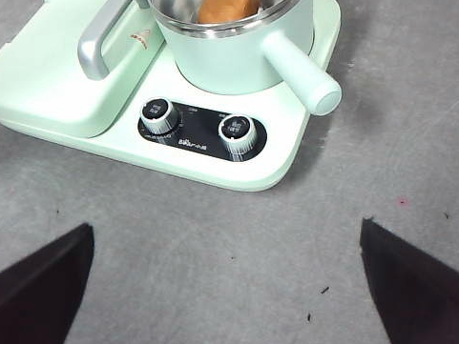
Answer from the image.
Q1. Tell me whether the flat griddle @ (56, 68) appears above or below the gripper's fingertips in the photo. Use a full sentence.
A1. The flat griddle @ (56, 68) appears above the gripper's fingertips in the photo.

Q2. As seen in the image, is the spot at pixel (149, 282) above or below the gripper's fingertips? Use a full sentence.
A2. The spot at pixel (149, 282) appears below the gripper's fingertips in the image.

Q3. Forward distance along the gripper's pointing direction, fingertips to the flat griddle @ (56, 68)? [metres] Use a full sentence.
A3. Looking down the gripper's axis, the fingertips are behind the flat griddle @ (56, 68) by 0.348 meters.

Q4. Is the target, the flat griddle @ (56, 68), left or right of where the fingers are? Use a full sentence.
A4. For alignment with the flat griddle @ (56, 68), the direction of travel is left.

